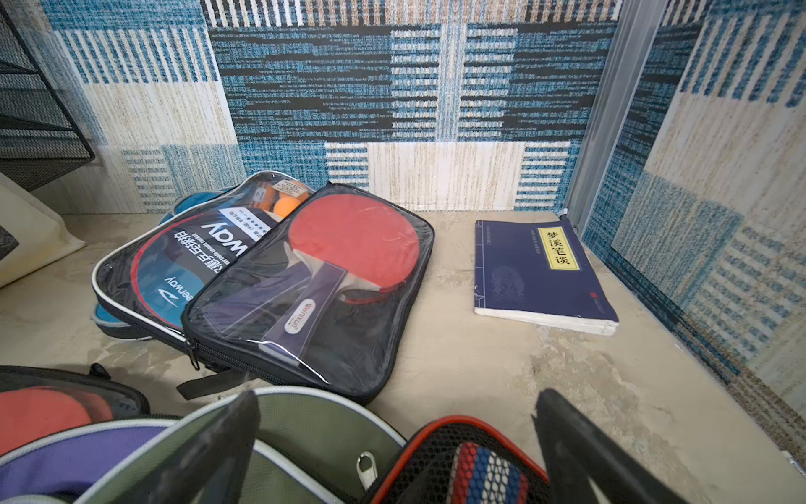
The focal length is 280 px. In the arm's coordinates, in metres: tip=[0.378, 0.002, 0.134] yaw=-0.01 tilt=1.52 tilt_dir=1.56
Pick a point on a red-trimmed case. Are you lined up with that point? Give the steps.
Red-trimmed case: at (440, 441)
Where the gripper would land if it went straight down: (401, 493)
Error right in the image: about 0.019 m
Error up in the image: about 0.019 m
Image right, in the arm's axes = (cos(yaw), sin(yaw)) = (cos(-0.01), sin(-0.01)) = (1.000, -0.010)
Image up, in the arm's axes = (-sin(yaw), cos(yaw)) = (0.010, 1.000)
Move = error right * image right + error up * image up = 0.019 * (1.000, -0.010) + 0.019 * (0.010, 1.000) = (0.019, 0.019) m
Goal = tip + move = (0.378, 0.002) + (0.019, 0.019) = (0.397, 0.021) m
Length of the move = sqrt(0.019^2 + 0.019^2) = 0.027 m
Lined up (within 0.02 m)? 0.027 >= 0.02, so no
